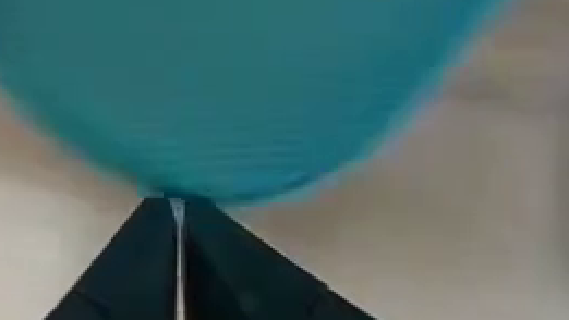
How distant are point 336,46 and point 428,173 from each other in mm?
29

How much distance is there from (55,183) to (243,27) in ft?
0.151

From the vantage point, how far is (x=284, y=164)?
130 millimetres

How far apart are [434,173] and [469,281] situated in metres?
0.021

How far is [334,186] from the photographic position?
135 mm

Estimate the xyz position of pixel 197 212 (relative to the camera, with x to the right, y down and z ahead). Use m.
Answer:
(-0.012, 0.007, 0.099)

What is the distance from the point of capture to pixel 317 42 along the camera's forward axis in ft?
0.419

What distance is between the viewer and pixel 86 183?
131 millimetres

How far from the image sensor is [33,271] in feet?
0.436

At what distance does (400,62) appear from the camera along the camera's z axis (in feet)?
0.431

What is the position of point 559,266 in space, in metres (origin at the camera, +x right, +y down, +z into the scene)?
(0.048, 0.019, 0.143)

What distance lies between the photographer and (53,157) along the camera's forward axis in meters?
0.130

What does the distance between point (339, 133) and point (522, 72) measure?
3.3 cm

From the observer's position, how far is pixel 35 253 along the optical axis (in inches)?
5.22

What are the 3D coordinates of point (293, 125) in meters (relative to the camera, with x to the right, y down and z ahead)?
(0.001, -0.006, 0.129)

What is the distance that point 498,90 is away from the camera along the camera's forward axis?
5.33 inches

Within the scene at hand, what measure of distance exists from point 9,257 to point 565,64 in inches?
4.21
